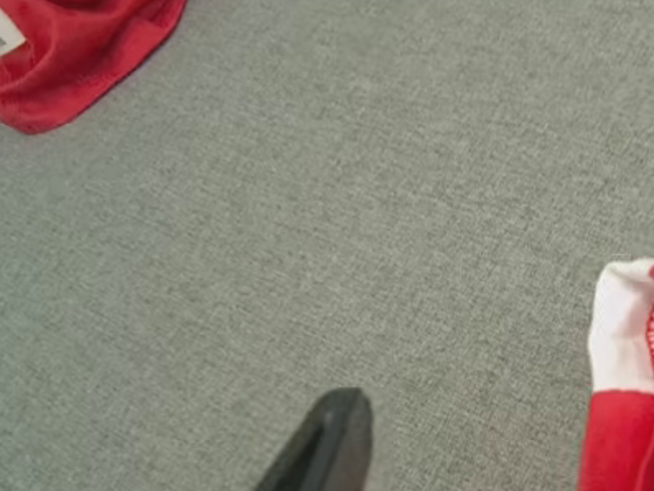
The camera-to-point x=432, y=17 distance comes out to 0.297 m.
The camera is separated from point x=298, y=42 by 0.321 m.
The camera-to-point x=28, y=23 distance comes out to 0.351 m.
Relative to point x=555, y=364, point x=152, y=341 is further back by 0.078 m.
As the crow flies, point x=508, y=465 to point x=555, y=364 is 0.028 m.
